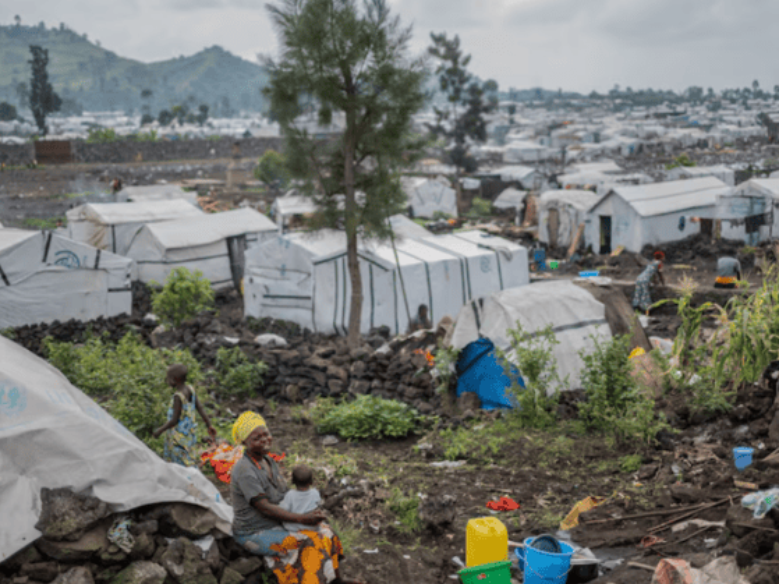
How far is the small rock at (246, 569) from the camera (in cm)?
435.5
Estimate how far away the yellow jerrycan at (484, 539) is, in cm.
443.4
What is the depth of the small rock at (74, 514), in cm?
393.9
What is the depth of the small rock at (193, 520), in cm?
424.2
